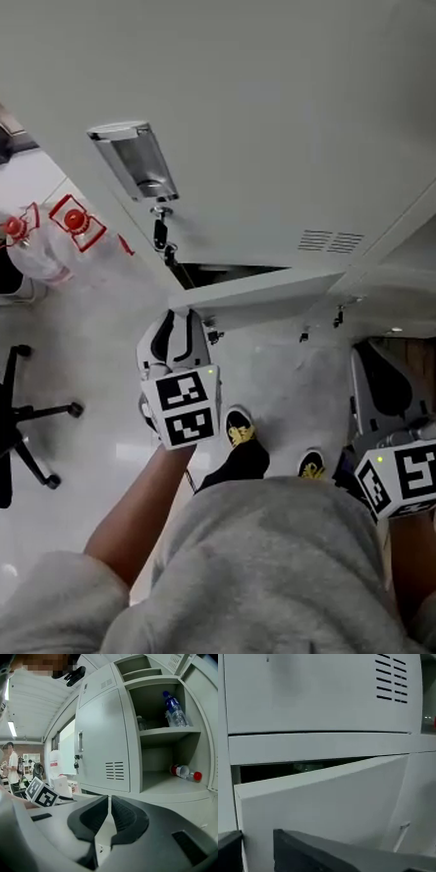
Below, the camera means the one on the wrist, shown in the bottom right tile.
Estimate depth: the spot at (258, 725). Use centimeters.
About 12.4 cm.
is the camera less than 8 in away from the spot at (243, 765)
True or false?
True.
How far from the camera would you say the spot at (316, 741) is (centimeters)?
About 16.1 cm.
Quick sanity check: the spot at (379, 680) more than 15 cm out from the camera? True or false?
True.
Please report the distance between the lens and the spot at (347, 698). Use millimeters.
About 167 mm.
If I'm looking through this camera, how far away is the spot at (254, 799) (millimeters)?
About 87 mm.
